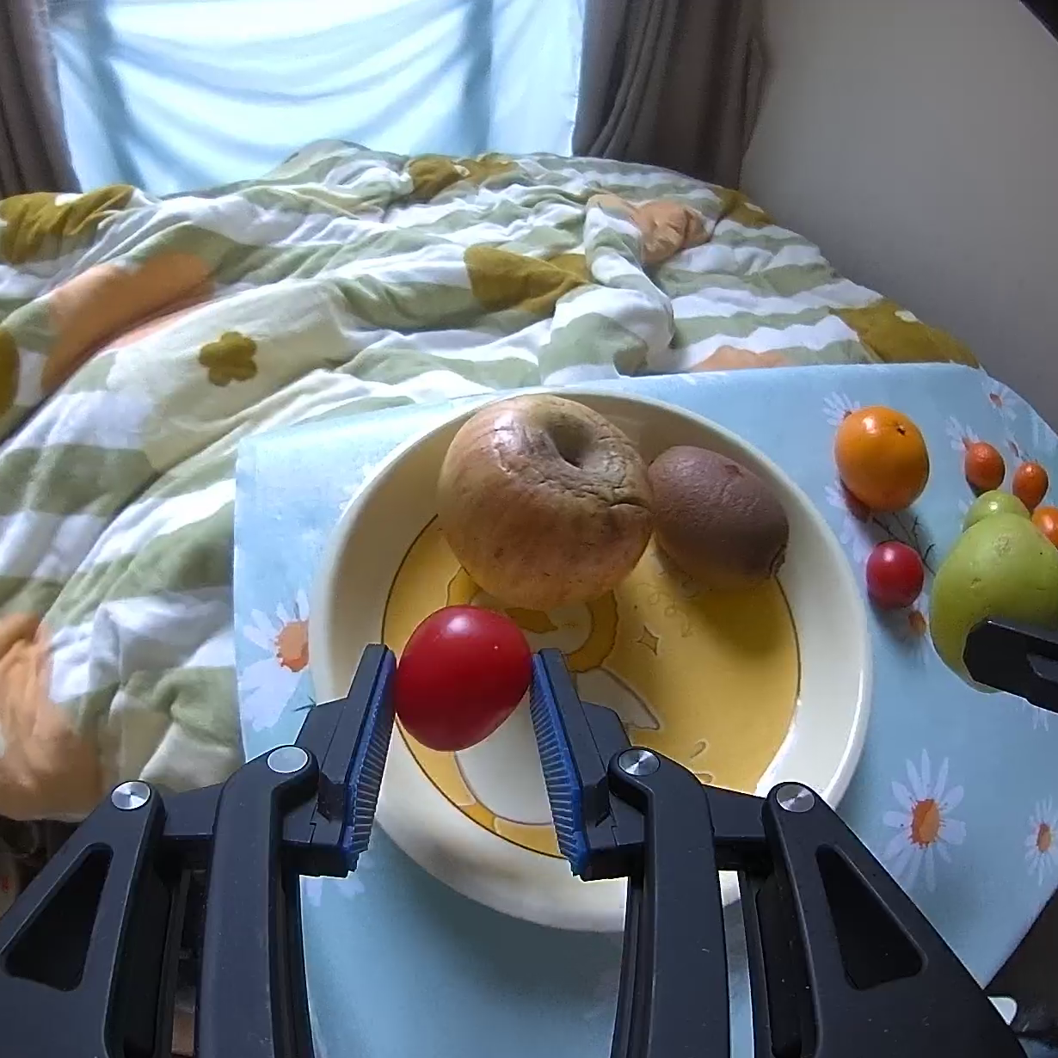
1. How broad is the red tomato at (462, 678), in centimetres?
3.5cm
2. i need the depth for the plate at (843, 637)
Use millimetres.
159mm
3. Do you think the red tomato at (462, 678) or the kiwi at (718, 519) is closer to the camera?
the red tomato
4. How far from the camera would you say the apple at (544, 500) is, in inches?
5.6in
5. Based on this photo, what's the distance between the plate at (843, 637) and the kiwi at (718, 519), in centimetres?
7.0cm
